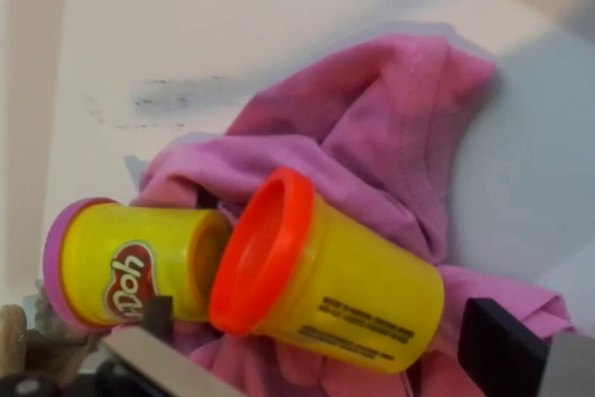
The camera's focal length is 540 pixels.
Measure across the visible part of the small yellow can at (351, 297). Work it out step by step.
Physical size ≈ 6.4 cm
Endpoints: (231, 237), (431, 337)
Size in the image = sqrt((431 - 231)^2 + (337 - 237)^2) = 224 px
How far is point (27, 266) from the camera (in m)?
0.322
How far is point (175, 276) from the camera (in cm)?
17.0
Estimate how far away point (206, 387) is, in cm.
9.7
